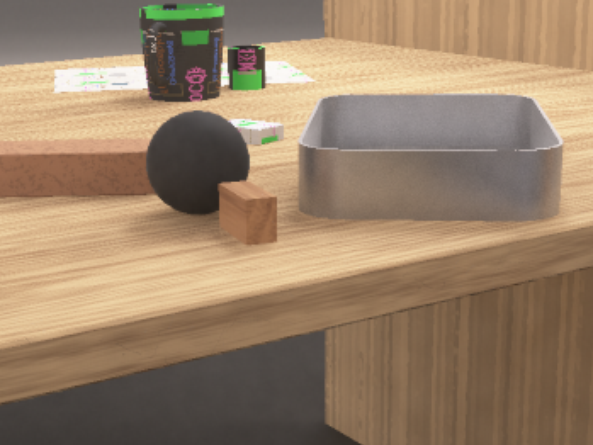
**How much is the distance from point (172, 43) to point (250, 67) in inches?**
4.6 in.

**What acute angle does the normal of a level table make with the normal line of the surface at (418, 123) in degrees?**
90 degrees.

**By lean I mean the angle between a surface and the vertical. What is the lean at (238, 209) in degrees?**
0 degrees.

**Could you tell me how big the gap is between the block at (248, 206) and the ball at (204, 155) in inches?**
0.2 in.

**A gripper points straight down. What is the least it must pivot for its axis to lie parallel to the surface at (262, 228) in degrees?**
0 degrees.

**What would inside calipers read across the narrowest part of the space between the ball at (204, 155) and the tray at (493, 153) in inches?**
1.3 in.

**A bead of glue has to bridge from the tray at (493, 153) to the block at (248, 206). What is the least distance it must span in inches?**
1.7 in.

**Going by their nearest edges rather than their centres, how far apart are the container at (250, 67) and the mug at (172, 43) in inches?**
1.0 in.

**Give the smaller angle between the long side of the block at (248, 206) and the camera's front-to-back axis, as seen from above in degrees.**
22 degrees.

